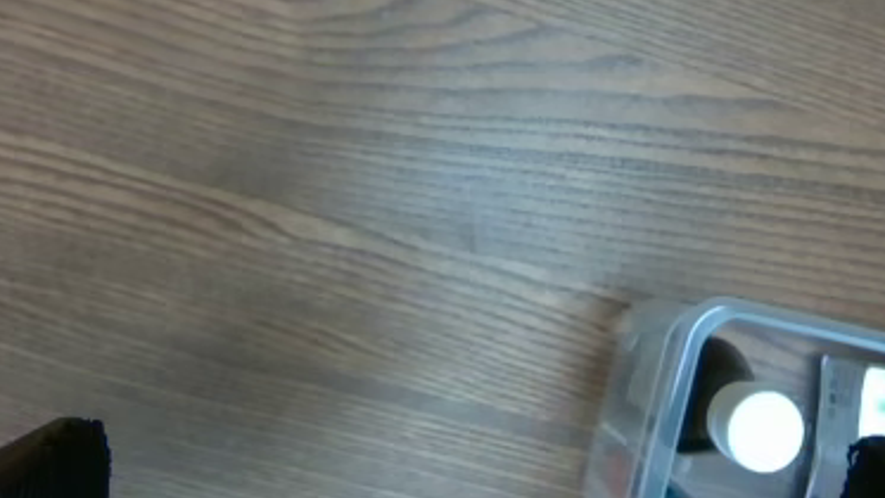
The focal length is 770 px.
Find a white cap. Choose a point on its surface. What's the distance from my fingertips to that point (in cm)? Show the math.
Where the fingertips would meet: at (465, 464), depth ≈ 9.5 cm
White cap: at (758, 428), depth ≈ 28.0 cm
Ahead = object depth − fingertip depth = 28.0 − 9.5 = 18.5 cm
Right of the fingertips ≈ 10.4 cm
Down from the fingertips ≈ 5.2 cm
Straight-line distance = √(ahead² + right² + down²) = √(18.5² + 10.4² + 5.2²) = 21.9 cm
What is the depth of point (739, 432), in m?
0.28
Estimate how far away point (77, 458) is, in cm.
8.8
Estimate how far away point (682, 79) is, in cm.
40.0
